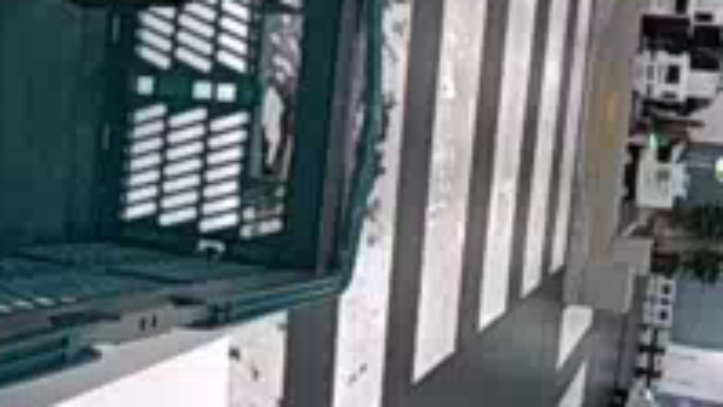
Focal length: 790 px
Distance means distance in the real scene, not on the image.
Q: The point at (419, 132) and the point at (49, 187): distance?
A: 2.58 m
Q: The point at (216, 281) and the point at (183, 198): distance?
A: 0.11 m
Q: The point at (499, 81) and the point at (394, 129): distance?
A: 1.27 m
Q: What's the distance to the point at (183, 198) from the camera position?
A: 0.46 m
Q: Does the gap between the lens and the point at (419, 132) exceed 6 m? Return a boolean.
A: false
